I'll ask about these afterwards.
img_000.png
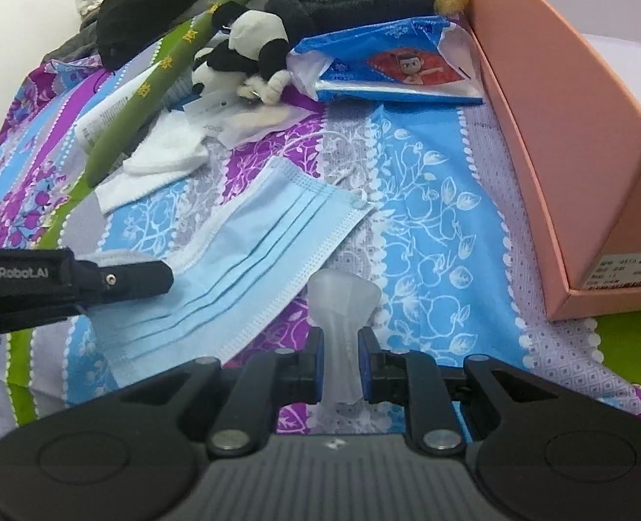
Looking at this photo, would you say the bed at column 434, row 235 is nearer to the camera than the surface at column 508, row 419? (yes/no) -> No.
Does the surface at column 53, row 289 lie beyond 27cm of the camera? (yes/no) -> No.
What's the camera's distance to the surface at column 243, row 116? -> 28.0cm.
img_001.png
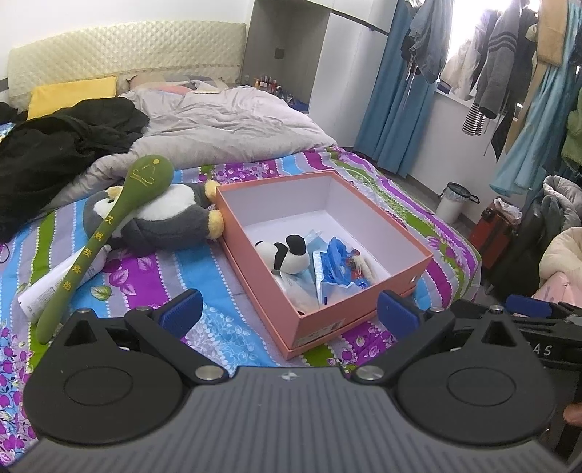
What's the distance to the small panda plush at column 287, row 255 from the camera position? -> 48.5cm.
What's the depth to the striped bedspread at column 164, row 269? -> 49.2cm.
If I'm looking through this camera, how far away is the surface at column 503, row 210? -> 134.0cm.
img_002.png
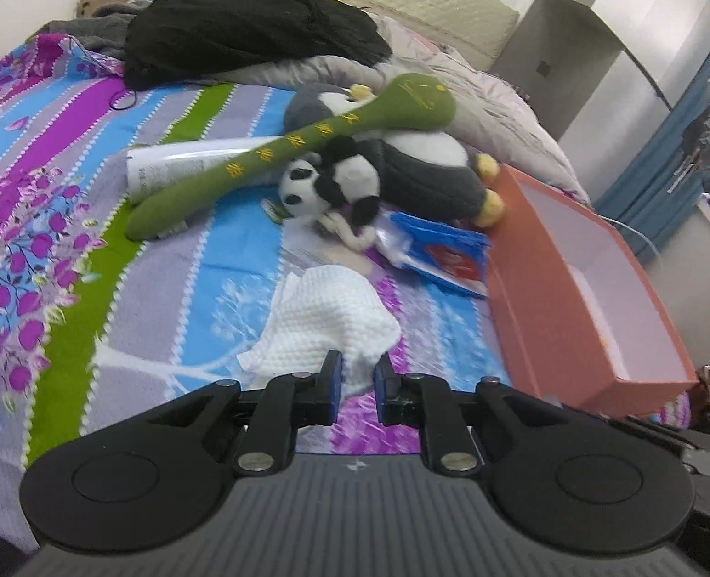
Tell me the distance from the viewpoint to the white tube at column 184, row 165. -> 30.2cm.
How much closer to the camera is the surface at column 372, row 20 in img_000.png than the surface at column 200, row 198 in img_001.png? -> 28.6cm.
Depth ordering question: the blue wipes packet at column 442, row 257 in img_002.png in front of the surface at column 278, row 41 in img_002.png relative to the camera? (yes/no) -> Yes.
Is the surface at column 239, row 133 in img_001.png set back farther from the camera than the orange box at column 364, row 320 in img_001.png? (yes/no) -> Yes.
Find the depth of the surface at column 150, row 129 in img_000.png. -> 34.3cm.
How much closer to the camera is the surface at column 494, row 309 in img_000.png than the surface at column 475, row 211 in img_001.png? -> 181.4cm.
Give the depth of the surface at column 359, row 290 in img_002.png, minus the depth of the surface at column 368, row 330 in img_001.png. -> -27.6cm.
